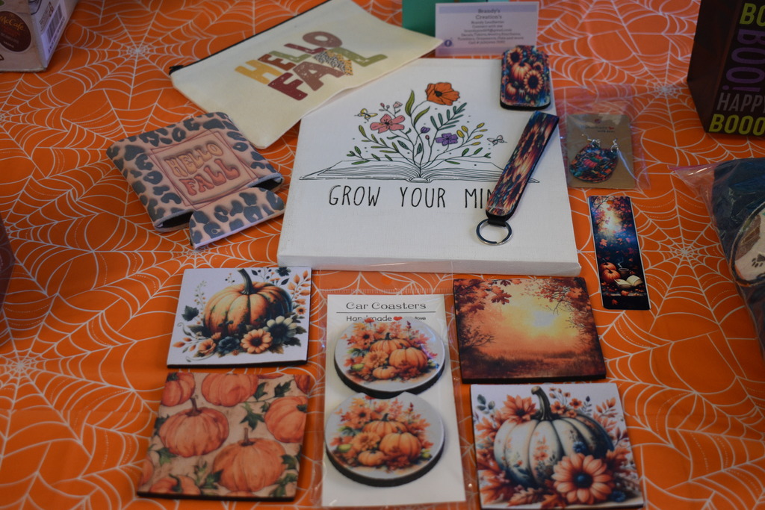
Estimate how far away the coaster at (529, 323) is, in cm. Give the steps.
Opposite edges: (457, 329), (597, 330)
Physical size ≈ 9.3 cm
Size in pixels = √((597 - 457)² + (330 - 329)²) = 140 px
Focal length ≈ 1020 px
Distance from the camera = focal length · physical size / size in pixels = 1020 · 9.3 / 140 = 67.8 cm
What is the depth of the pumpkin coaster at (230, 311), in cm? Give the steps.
Opposite edges: (174, 319), (308, 318)
Physical size ≈ 9.1 cm
Size in pixels = √((308 - 174)² + (319 - 318)²) = 134 px
Distance from the camera = focal length · physical size / size in pixels = 1020 · 9.1 / 134 = 69.3 cm
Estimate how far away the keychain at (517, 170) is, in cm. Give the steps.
Opposite edges: (543, 112), (488, 244)
Physical size ≈ 10.9 cm
Size in pixels = √((543 - 488)² + (244 - 112)²) = 143 px
Distance from the camera = focal length · physical size / size in pixels = 1020 · 10.9 / 143 = 77.7 cm
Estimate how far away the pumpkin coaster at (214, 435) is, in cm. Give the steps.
Opposite edges: (151, 436), (304, 435)
Physical size ≈ 9.2 cm
Size in pixels = √((304 - 151)² + (436 - 435)²) = 153 px
Distance from the camera = focal length · physical size / size in pixels = 1020 · 9.2 / 153 = 61.3 cm
